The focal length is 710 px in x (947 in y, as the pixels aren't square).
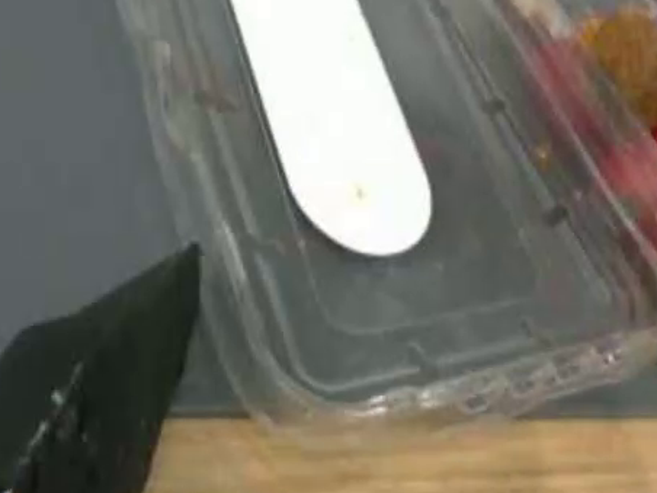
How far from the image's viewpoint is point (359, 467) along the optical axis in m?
0.126

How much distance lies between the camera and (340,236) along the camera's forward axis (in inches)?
6.18

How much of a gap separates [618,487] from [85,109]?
12.8 centimetres

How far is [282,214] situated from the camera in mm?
156

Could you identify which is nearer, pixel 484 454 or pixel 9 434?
pixel 9 434

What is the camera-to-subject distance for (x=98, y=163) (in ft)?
0.474

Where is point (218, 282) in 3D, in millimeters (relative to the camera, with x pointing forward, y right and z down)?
(138, -20, 5)

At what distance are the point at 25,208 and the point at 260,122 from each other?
0.056 metres

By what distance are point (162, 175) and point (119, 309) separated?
0.159ft

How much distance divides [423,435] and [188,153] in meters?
0.067

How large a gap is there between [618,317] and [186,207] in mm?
112

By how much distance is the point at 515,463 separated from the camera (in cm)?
14.1

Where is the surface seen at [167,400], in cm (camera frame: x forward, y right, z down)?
(11.6, -2.5, 1.9)

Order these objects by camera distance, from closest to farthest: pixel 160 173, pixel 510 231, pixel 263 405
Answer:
pixel 263 405
pixel 160 173
pixel 510 231

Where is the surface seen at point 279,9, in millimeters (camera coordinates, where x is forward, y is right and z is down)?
(201, -13, -49)

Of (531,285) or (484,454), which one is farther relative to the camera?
(531,285)

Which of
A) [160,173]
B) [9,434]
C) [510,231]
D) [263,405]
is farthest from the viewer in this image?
[510,231]

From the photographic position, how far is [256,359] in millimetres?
131

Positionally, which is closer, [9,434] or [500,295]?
[9,434]

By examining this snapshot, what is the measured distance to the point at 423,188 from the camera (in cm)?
17.9

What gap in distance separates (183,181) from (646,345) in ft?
0.395

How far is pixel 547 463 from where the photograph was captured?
0.145 m

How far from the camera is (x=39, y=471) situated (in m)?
0.082
